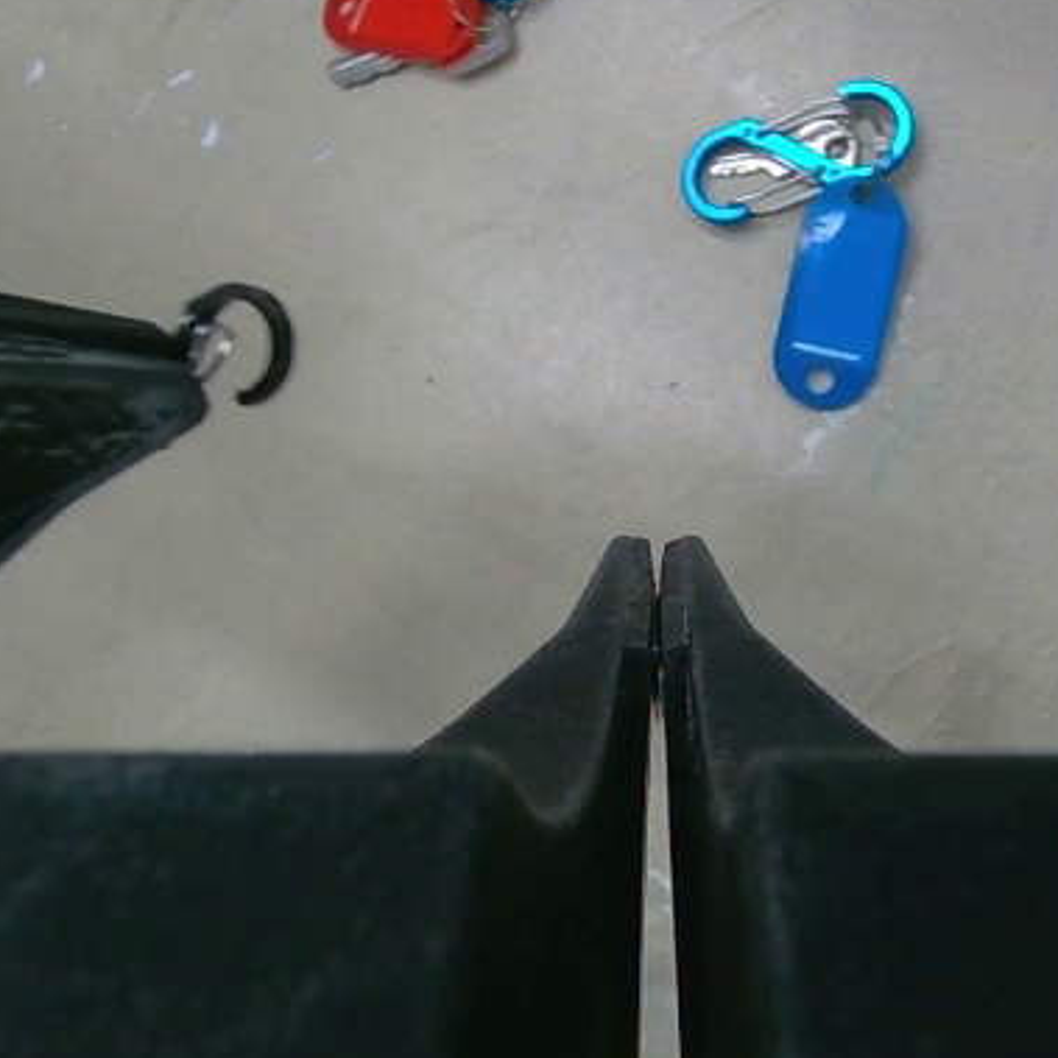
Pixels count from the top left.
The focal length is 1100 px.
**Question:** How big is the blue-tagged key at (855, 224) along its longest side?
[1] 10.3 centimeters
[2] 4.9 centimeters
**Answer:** 2

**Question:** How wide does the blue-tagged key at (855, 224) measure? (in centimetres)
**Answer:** 2.2 centimeters.

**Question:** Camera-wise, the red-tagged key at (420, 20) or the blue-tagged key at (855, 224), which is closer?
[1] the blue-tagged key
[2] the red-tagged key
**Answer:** 1

